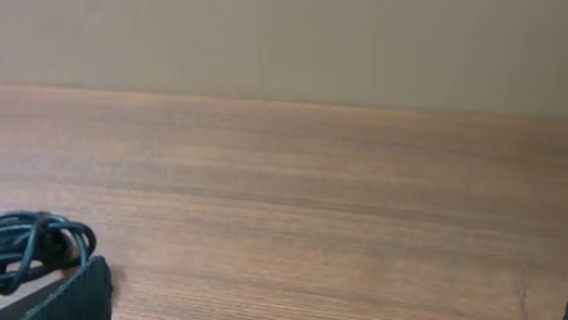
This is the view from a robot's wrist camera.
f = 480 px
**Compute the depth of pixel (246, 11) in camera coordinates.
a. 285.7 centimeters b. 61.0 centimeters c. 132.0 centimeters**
b.

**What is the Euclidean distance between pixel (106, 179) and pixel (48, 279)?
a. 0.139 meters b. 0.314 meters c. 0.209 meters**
a.

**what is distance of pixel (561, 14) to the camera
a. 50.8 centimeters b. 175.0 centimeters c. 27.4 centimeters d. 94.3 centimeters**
a.

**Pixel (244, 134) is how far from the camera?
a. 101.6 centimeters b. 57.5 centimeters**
b.

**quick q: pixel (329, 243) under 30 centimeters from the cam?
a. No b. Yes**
a.

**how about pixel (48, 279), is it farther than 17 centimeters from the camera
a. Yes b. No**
a.

